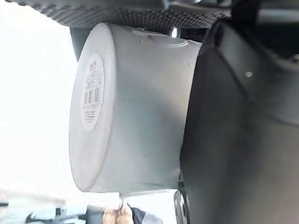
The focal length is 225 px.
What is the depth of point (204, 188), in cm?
6.2
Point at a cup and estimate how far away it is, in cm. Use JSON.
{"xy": [131, 106], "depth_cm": 7.0}
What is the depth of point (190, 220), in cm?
7.0
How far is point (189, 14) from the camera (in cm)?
7.1
